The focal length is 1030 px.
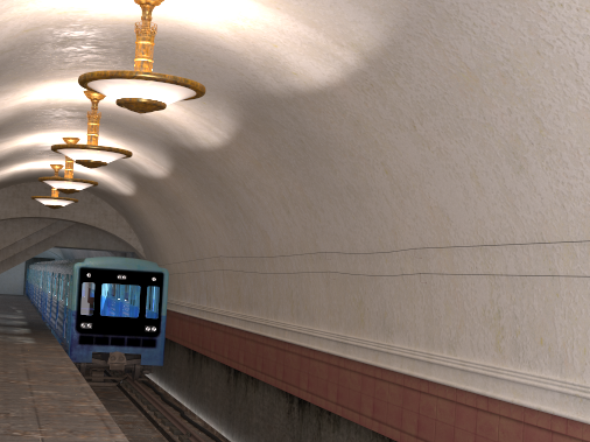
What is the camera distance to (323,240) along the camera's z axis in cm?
1215

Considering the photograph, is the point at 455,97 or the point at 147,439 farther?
the point at 147,439

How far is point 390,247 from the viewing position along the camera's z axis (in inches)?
401

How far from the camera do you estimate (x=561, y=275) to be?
284 inches

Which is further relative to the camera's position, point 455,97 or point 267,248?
point 267,248

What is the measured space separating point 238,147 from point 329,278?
206cm

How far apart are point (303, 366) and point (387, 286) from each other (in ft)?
10.6

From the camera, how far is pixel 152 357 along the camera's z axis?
23.3 m

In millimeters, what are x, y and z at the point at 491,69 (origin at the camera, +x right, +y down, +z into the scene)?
(1264, -972, 6804)

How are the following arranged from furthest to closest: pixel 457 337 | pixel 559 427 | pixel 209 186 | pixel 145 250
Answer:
pixel 145 250 > pixel 209 186 > pixel 457 337 > pixel 559 427

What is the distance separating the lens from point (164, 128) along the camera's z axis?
14.5 meters

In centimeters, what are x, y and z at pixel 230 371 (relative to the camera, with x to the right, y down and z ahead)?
(-113, 263, 1793)

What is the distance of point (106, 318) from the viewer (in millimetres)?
23010

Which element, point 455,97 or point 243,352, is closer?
point 455,97

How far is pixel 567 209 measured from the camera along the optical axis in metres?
6.92

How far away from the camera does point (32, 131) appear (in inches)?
638

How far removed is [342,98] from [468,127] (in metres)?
1.77

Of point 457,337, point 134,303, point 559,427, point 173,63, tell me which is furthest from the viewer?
point 134,303

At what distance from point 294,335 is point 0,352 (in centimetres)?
913

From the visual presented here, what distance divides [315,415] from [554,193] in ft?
22.1

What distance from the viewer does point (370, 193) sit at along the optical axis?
10.1m

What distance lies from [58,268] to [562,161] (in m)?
23.9

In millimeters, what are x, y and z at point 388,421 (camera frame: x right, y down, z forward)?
(944, 2019, 10349)
